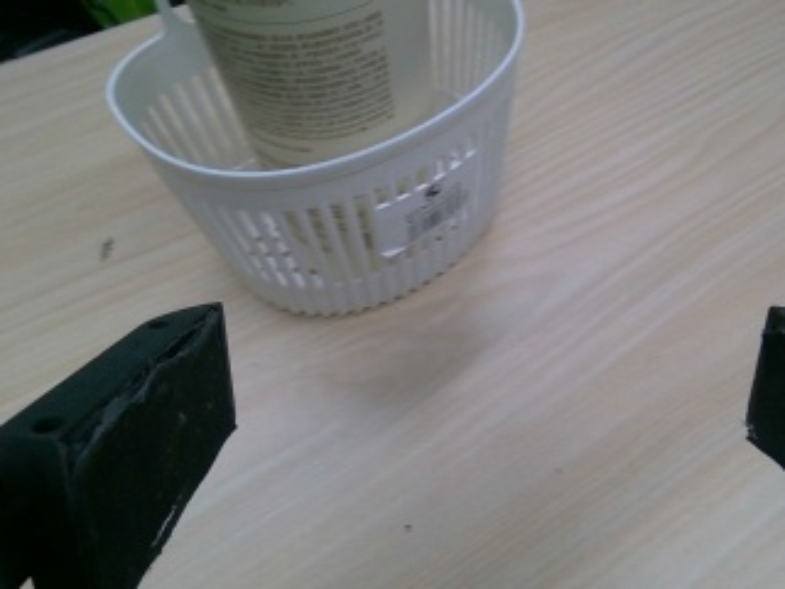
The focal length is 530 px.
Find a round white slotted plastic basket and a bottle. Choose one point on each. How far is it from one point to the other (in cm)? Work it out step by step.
Round white slotted plastic basket: at (334, 231), depth ≈ 19.6 cm
Bottle: at (320, 60), depth ≈ 16.7 cm
Difference across the image ≈ 5.1 cm
Depth difference = 19.6 - 16.7 = 2.9 cm
Total distance = √(difference across the image² + depth difference²) = √(5.1² + 2.9²) = 5.9 cm
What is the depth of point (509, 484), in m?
0.208
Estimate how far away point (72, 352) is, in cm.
24.7
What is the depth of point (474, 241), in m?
0.265
